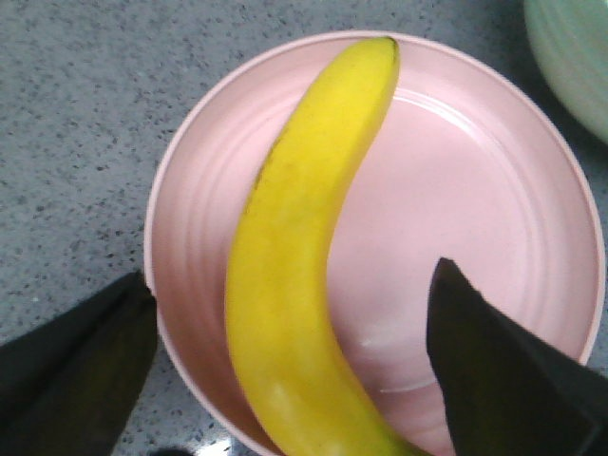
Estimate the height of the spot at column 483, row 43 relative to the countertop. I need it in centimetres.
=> 0.0 cm
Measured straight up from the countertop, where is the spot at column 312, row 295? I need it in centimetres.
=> 4.4 cm
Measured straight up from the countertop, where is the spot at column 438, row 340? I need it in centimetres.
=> 10.2 cm
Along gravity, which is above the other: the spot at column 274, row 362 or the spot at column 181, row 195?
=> the spot at column 274, row 362
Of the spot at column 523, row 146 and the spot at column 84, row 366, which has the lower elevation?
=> the spot at column 523, row 146
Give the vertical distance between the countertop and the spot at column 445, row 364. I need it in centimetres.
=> 10.5 cm
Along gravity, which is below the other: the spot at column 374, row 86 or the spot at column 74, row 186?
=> the spot at column 74, row 186
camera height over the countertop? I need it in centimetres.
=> 21.5 cm
